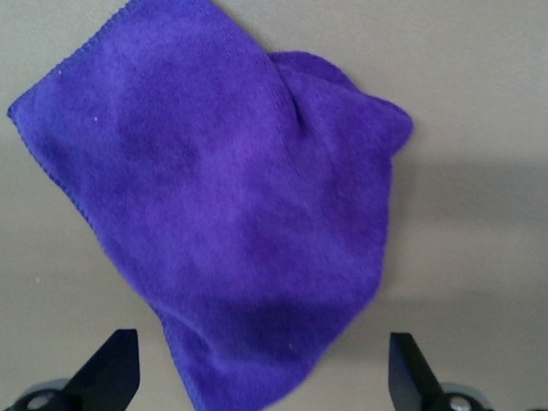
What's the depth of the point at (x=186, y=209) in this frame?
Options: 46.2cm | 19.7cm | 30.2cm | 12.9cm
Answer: 19.7cm
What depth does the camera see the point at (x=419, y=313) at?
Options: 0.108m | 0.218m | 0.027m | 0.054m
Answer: 0.218m
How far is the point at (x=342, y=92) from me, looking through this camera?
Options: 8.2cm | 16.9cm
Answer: 16.9cm
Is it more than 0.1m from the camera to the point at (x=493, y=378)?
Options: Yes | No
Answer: Yes
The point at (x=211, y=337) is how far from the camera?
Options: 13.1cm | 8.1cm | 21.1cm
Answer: 21.1cm
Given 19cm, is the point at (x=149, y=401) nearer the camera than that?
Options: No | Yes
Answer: No
